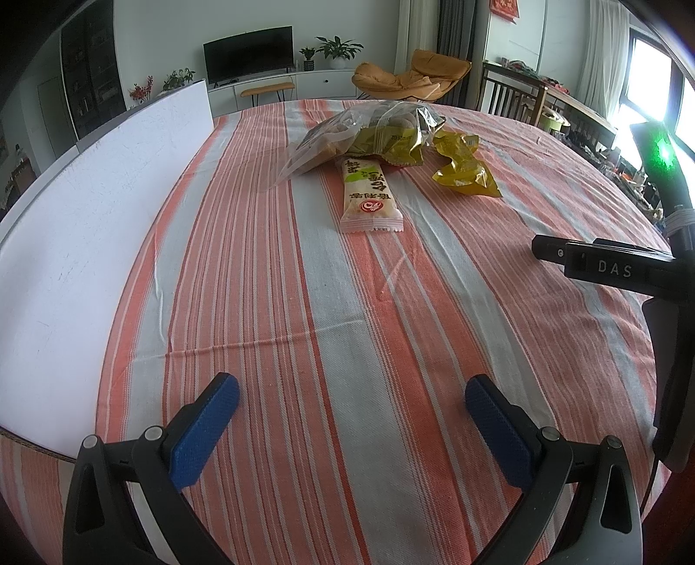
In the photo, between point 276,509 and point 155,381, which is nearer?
point 276,509

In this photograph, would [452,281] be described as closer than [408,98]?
Yes

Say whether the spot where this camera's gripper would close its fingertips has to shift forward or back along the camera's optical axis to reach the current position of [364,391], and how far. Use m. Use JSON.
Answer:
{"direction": "back", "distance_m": 0.022}

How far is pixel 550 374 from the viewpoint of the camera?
110 millimetres

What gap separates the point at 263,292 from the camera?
13.9 cm

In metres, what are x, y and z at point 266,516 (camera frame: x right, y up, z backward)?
(-0.033, -0.085, -0.075)

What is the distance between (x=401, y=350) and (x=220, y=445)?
9.2 centimetres

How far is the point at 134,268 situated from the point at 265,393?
14.8 centimetres

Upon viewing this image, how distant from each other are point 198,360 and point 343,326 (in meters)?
0.075

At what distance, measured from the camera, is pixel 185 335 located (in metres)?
0.122

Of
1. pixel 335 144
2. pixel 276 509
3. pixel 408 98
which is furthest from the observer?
pixel 408 98

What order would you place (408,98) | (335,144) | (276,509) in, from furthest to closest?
(408,98)
(335,144)
(276,509)

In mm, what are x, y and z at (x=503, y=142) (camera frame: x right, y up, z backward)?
(244, 250, -326)

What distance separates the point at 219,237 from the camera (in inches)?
6.58

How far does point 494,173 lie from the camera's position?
242 mm

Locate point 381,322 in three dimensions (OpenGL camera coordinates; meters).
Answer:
(0.015, -0.012, -0.129)

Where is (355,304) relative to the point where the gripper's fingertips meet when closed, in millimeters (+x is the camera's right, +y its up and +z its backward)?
(2, 32, -5)

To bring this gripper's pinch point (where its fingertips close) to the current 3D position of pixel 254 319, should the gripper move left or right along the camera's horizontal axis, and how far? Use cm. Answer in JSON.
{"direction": "left", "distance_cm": 4.9}

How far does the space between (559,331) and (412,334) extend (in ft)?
0.317

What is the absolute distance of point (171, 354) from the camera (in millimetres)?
114

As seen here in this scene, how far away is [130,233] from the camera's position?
14.9 centimetres

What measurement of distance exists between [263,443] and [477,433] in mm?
90

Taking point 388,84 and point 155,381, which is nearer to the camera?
point 155,381

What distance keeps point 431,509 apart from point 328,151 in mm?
235

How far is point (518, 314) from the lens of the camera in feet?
0.435

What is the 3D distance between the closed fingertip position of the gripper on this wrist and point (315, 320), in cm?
3.0

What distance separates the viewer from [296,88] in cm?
186.9
